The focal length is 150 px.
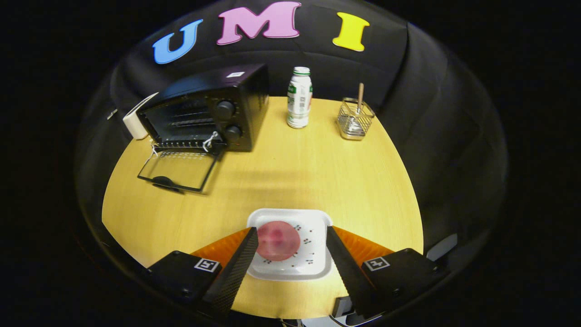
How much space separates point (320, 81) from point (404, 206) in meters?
0.702

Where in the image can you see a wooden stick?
(360, 96)

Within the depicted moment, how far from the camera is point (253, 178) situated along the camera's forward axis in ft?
1.044

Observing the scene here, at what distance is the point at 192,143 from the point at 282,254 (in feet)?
1.214

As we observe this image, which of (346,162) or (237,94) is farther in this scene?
(346,162)

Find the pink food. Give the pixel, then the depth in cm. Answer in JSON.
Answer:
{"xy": [278, 240], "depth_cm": 23.4}

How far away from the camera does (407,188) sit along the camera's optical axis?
30.6 cm

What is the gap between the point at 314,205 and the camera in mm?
285

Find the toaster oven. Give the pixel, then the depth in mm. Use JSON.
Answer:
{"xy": [213, 109], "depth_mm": 237}

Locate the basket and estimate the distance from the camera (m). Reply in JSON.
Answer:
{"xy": [355, 121], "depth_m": 0.364}

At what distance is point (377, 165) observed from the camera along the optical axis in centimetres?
34.5

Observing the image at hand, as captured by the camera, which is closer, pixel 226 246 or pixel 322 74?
pixel 226 246

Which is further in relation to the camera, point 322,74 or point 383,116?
point 383,116

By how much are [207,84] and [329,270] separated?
46.9 centimetres

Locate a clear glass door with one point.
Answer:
(177, 170)

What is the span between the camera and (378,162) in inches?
13.83

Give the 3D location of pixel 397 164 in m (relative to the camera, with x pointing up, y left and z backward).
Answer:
(0.017, -0.292, -0.351)

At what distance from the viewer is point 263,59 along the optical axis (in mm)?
480

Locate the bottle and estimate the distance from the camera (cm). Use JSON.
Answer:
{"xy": [300, 97], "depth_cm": 32.9}

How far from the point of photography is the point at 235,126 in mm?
287

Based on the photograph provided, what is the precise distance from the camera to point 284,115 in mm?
456

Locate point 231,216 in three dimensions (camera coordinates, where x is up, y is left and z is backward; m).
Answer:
(-0.108, 0.127, -0.267)

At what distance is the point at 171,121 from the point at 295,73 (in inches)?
17.42
